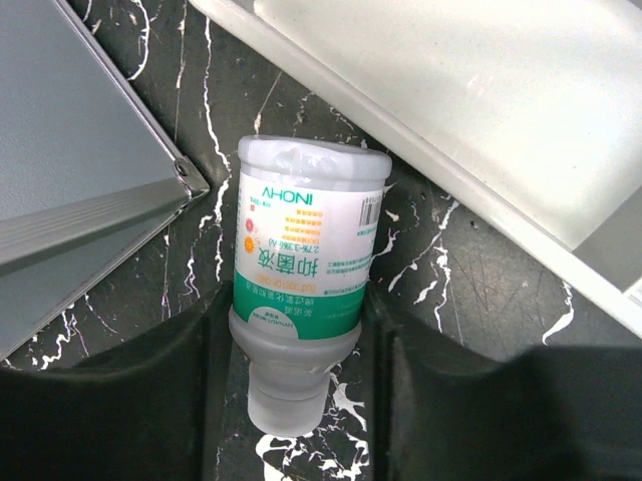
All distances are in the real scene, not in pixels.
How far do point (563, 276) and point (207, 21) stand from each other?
0.457 feet

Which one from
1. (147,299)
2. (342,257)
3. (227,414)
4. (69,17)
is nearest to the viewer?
(227,414)

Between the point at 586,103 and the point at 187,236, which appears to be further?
the point at 187,236

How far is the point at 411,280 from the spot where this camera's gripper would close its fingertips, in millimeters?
42

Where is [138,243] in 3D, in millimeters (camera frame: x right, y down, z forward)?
(-76, -1, 164)

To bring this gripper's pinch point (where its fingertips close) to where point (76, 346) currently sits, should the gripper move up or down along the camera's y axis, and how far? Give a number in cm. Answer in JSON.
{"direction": "down", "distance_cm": 3.3}

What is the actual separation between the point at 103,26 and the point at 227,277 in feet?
0.344

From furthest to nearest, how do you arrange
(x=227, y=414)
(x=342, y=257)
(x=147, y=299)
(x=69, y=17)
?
(x=147, y=299) → (x=69, y=17) → (x=342, y=257) → (x=227, y=414)

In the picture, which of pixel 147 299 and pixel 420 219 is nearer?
pixel 420 219

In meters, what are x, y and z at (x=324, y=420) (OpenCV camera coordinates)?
(0.001, 0.079, 0.177)

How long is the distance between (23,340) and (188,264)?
0.099 m

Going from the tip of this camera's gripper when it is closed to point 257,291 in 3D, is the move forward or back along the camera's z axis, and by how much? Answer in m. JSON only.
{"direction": "back", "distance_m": 0.034}

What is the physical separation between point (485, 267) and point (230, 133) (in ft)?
0.347

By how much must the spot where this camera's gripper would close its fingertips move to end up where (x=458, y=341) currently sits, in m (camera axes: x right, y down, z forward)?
(0.062, 0.021, 0.004)

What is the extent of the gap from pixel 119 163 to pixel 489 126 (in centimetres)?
13.4

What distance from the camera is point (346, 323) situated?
9.8 centimetres

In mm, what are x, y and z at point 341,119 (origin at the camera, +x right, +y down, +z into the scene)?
(7, -44, 138)

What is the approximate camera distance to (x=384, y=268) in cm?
15.1

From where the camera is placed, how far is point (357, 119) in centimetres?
10.5

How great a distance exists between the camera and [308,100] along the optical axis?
0.453 feet

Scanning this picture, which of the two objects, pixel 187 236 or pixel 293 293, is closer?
pixel 293 293

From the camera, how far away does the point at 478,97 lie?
4.96 inches

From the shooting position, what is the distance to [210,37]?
138 mm

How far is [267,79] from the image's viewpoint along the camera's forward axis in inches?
5.46

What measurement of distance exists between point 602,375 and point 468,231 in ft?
0.370

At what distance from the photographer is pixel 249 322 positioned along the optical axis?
9.8 centimetres

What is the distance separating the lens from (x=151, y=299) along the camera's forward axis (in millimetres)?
175
